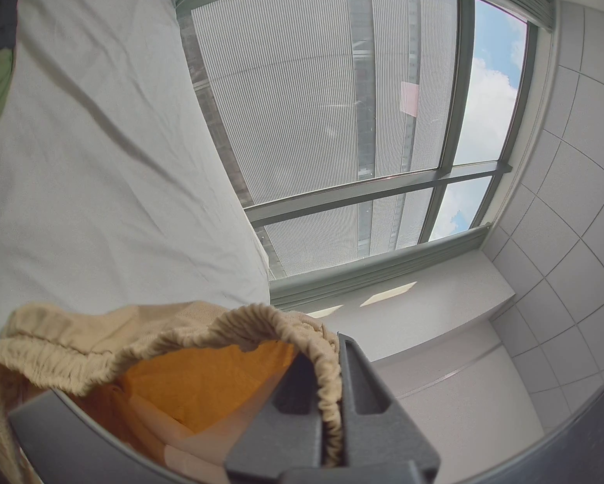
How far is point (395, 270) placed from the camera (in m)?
1.997

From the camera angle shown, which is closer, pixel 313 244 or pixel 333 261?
pixel 313 244

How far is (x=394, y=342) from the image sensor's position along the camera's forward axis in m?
1.727

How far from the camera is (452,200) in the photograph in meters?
1.673

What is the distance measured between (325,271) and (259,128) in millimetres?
1319

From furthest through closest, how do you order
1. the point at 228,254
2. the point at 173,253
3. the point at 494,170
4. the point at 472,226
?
the point at 472,226, the point at 494,170, the point at 228,254, the point at 173,253

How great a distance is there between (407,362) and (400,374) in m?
0.179

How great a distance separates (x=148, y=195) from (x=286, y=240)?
47.42 inches

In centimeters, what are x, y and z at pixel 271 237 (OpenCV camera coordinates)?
(-23.7, -3.3, 156.3)

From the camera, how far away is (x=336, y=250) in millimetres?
1812

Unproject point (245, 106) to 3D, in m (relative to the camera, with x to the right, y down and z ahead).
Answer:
(-0.330, -0.739, 0.968)

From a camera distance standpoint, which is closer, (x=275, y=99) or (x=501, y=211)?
(x=275, y=99)

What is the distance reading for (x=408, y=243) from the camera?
6.544 ft

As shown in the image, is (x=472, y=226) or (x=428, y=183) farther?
(x=472, y=226)

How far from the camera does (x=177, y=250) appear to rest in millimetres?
535

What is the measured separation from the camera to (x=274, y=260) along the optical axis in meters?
1.754

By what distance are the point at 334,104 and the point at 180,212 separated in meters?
1.008

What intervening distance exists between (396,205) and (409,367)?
2057 mm

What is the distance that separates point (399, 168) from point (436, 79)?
0.716 meters

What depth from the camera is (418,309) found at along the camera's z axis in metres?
1.864

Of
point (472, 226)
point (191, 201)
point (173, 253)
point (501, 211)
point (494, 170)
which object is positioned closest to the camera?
point (173, 253)

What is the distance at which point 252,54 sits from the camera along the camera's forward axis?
0.770 meters

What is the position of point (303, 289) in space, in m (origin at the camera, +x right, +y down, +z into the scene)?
(0.012, 0.454, 1.920)
